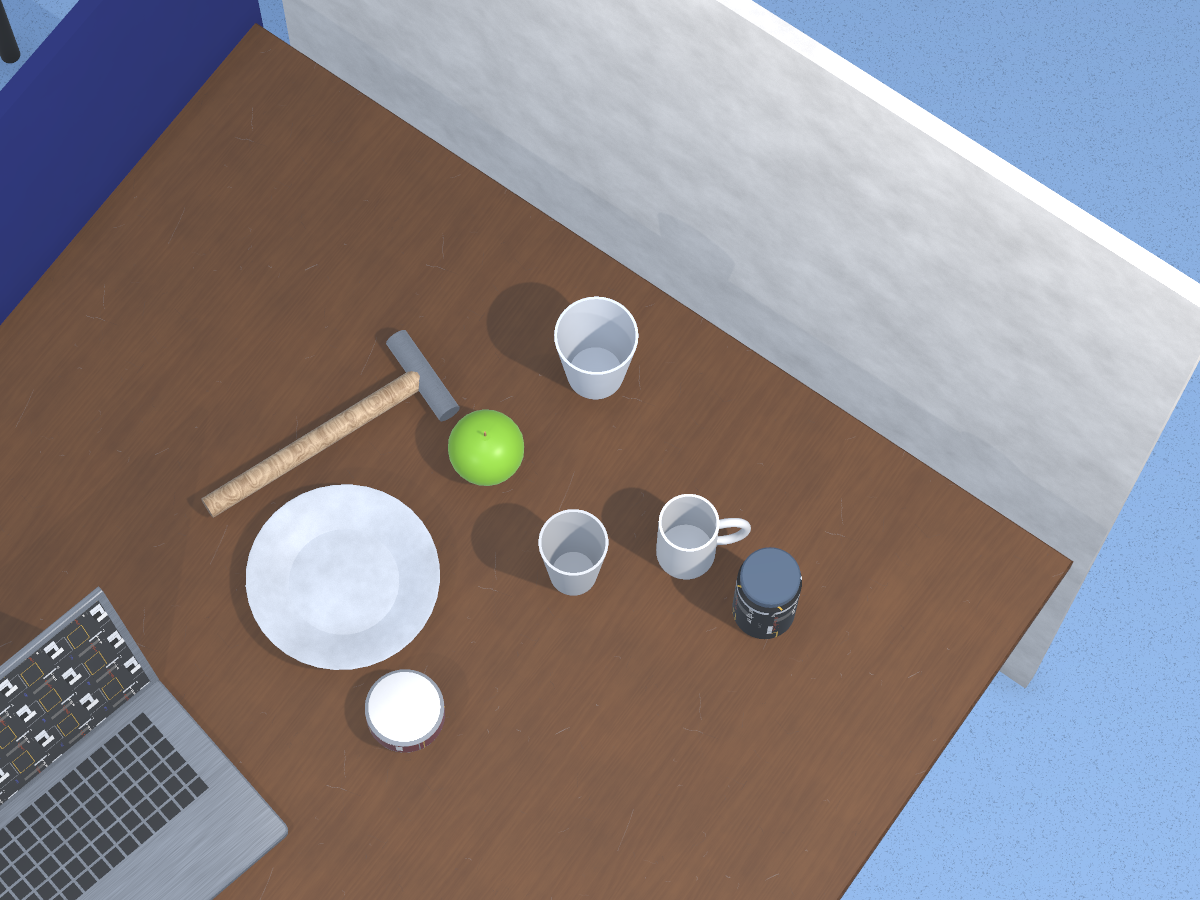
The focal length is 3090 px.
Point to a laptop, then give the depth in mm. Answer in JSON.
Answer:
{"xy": [114, 776], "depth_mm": 3295}

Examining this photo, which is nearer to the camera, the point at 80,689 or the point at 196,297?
the point at 80,689

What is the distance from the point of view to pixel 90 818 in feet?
10.760

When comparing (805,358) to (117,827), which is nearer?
(117,827)

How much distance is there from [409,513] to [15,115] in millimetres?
605

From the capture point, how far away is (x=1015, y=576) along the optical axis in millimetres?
3394

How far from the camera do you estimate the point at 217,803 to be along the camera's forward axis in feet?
10.786

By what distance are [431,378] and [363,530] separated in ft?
0.614

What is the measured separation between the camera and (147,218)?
11.580 ft

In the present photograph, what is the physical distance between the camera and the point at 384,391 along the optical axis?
3434mm

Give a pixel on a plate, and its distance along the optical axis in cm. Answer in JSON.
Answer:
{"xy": [342, 577], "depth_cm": 338.2}

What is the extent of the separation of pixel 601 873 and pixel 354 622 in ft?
1.262

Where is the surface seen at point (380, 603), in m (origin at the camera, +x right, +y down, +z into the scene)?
(-0.239, 0.167, 3.373)

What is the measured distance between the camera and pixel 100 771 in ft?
10.820

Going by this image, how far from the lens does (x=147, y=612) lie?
3.371 m

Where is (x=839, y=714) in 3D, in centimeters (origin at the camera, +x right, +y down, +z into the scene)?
(25.9, 28.6, 334.0)

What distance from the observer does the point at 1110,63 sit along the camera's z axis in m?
4.391

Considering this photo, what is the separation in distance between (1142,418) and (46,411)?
1.207 m
